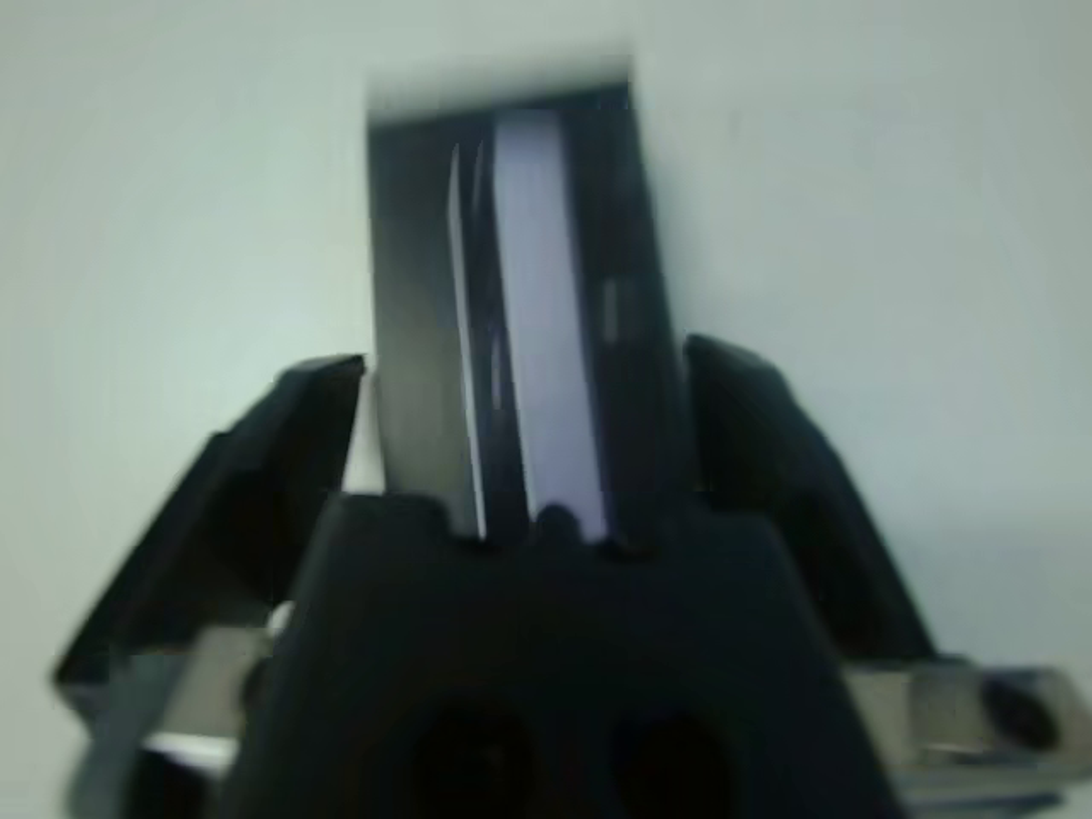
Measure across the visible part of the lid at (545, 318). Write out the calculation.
Actual size ≈ 5.9 cm
Opposite edges: (376, 340), (665, 303)
Size in pixels = sqrt((665 - 376)^2 + (340 - 303)^2) = 291 px
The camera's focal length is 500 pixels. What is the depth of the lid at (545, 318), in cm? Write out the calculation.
Depth = focal length * actual size / size in pixels = 500 * 5.9 / 291 = 10.1 cm
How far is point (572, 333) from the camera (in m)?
0.099
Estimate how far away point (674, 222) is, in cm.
12.6
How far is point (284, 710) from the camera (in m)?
0.043
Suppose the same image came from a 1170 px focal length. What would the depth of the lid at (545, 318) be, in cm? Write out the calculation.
Depth = focal length * actual size / size in pixels = 1170 * 5.9 / 291 = 23.7 cm
